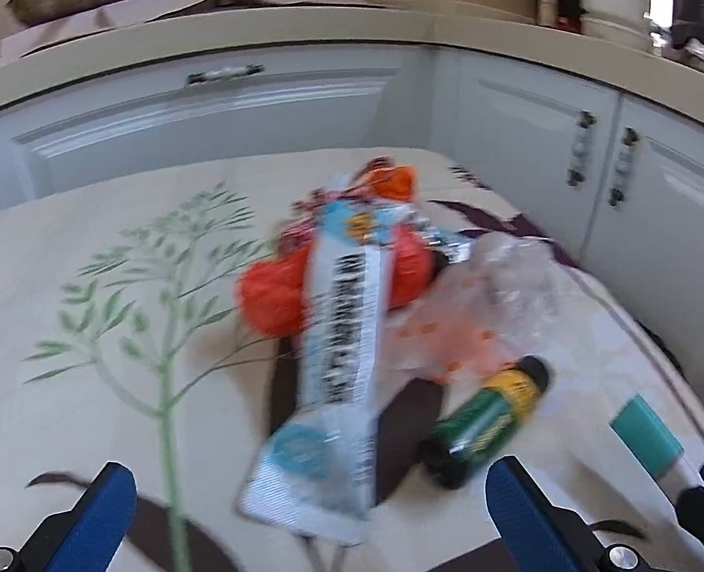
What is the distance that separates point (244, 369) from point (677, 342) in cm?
61.2

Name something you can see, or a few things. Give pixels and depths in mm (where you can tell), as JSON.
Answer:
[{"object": "orange bag", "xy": [276, 289], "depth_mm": 183}, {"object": "green bottle", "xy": [482, 431], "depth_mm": 140}, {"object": "long white-and-blue pouch", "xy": [340, 367], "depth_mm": 148}, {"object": "crumpled clear bag", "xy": [503, 282]}]

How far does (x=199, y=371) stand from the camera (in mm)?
188

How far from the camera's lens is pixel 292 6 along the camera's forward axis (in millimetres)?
595

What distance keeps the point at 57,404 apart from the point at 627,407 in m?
0.244

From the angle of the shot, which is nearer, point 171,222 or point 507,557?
point 507,557

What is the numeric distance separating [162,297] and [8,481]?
0.447 ft

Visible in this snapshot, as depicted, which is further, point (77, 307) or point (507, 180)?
point (507, 180)

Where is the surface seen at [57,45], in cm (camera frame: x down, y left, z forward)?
(-35.6, 39.0, 43.6)

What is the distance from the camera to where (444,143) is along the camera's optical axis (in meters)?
0.848

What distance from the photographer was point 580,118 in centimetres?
53.6

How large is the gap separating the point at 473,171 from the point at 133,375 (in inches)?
29.59

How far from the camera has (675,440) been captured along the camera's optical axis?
122mm

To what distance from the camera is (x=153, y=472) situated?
5.60 inches

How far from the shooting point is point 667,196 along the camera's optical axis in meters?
0.474

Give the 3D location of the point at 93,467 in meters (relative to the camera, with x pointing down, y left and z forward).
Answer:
(0.070, 0.103, 0.140)

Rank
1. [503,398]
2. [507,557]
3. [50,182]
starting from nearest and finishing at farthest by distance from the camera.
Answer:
[507,557], [503,398], [50,182]

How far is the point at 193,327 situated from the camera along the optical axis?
215mm
